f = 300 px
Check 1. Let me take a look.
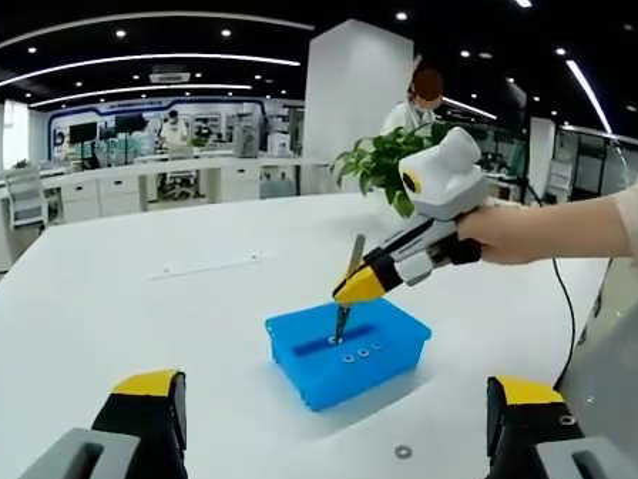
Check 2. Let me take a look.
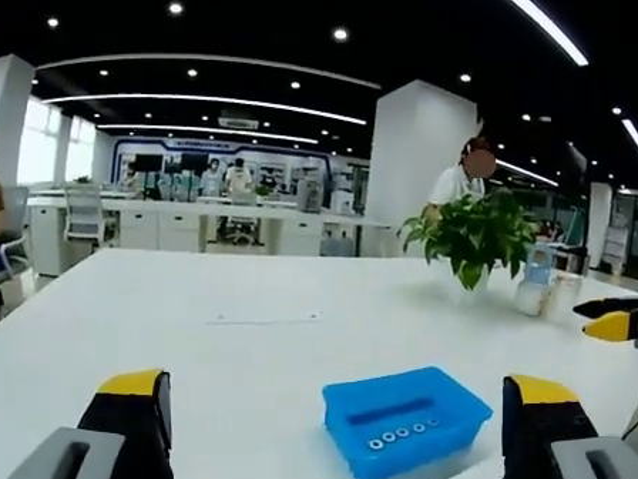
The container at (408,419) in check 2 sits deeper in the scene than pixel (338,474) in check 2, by 0.084 m.
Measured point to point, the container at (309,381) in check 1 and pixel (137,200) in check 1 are 2.596 m apart.
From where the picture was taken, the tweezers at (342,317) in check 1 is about 0.295 m away.
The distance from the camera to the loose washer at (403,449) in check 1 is 0.224 m.
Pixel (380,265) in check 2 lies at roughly 1.176 m from the camera.
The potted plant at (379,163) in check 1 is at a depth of 0.787 m.
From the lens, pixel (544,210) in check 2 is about 4.342 m away.
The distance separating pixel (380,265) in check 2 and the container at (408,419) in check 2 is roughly 0.879 m.
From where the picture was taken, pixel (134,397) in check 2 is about 0.074 m away.
